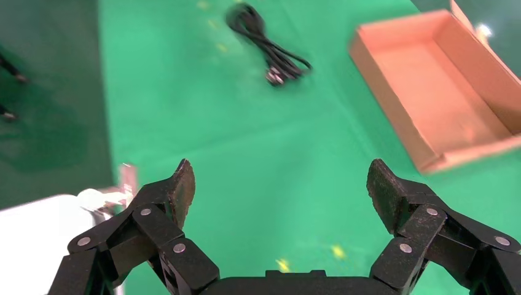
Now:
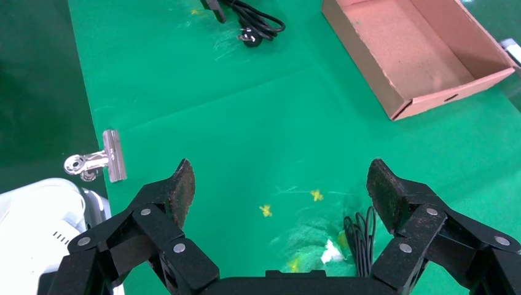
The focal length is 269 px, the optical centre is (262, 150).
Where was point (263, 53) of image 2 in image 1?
[287, 94]
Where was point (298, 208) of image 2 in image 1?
[316, 265]
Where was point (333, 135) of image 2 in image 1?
[357, 186]
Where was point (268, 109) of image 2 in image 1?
[290, 153]
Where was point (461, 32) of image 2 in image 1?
[495, 84]
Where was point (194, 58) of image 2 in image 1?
[218, 95]
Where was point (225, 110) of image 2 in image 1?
[245, 151]
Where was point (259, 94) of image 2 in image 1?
[281, 136]
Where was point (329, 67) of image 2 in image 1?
[354, 112]
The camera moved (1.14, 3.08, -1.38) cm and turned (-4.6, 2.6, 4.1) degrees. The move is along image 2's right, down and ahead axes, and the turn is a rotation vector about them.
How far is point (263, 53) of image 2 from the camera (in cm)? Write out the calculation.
In image 1: (287, 94)
Lens distortion: small
Corrected for the turn = (287, 94) rotated by (4.6, -2.6, -4.1) degrees = (270, 70)
Parallax in y = 70 − 53 = 17 px
Pixels from centre = 70 − 150 = -80 px
Depth = (focal length × move down − pixels from centre × move ahead) / parallax = (269 × 3.08 − (-80) × (-1.38)) / 17 = (828.52 − 110.4) / 17 = 718.12 / 17 = 42.2 cm
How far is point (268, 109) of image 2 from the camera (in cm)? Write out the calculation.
In image 1: (290, 153)
Lens distortion: small
Corrected for the turn = (290, 153) rotated by (4.6, -2.6, -4.1) degrees = (277, 130)
Parallax in y = 130 − 109 = 21 px
Pixels from centre = 130 − 150 = -20 px
Depth = (focal length × move down − pixels from centre × move ahead) / parallax = (269 × 3.08 − (-20) × (-1.38)) / 21 = (828.52 − 27.6) / 21 = 800.92 / 21 = 38.1 cm
